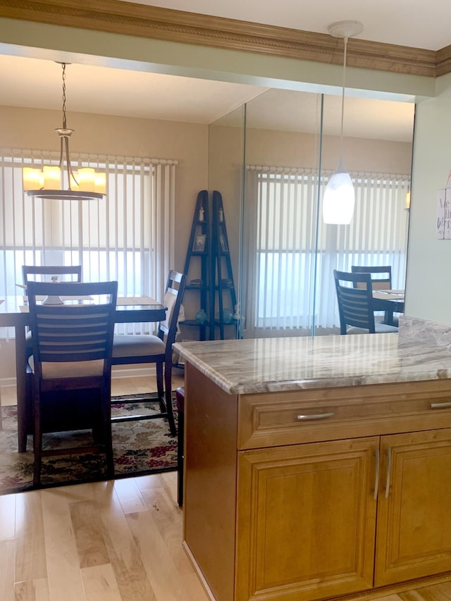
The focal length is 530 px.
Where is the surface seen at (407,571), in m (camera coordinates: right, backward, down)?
(0.68, -1.97, 1.01)

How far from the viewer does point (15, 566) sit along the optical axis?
6.97ft

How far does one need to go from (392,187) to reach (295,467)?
6.03 ft

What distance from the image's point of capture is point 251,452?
5.55 ft

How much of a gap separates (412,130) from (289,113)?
1189mm

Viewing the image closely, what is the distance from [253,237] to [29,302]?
2.05 meters

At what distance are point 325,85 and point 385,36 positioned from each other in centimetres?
31

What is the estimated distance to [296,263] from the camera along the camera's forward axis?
3713 mm

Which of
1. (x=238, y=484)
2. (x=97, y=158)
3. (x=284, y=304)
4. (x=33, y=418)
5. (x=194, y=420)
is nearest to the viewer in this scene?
(x=238, y=484)

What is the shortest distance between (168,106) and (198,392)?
10.4ft

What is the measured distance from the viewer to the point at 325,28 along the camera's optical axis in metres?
2.18

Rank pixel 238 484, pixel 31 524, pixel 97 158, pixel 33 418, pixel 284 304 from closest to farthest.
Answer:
pixel 238 484
pixel 31 524
pixel 33 418
pixel 284 304
pixel 97 158

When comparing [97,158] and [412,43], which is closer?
[412,43]

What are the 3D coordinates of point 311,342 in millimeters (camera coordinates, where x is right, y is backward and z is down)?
(390, -2420, 193)

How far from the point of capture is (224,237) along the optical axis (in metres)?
4.92

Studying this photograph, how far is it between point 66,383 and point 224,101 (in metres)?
2.61

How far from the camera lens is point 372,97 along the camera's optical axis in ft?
8.30

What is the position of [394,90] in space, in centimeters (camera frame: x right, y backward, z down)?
(78, -245, -97)

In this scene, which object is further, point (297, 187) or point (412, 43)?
point (297, 187)

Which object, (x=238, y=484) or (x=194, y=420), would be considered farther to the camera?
(x=194, y=420)

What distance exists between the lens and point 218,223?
494cm

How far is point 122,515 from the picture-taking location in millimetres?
2555

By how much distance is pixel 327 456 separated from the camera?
180 centimetres
